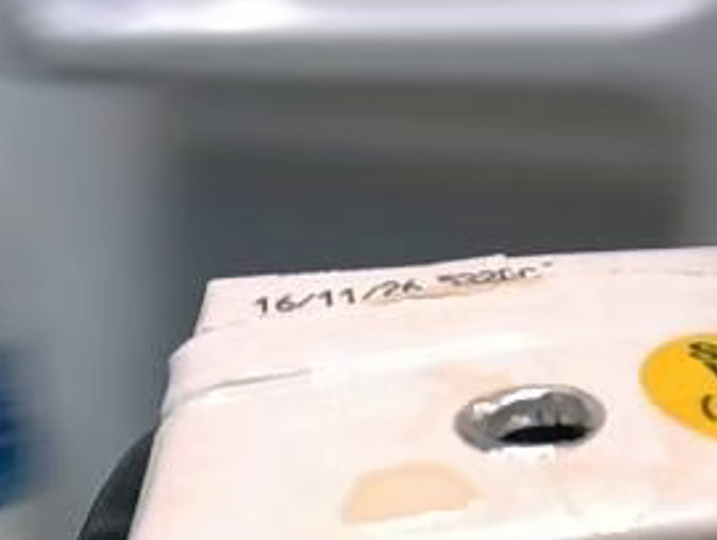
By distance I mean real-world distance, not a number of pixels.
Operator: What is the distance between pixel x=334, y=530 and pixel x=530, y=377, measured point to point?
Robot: about 2 cm
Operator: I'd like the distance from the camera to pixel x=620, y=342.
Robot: about 7 cm
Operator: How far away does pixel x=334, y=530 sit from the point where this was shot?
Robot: about 6 cm
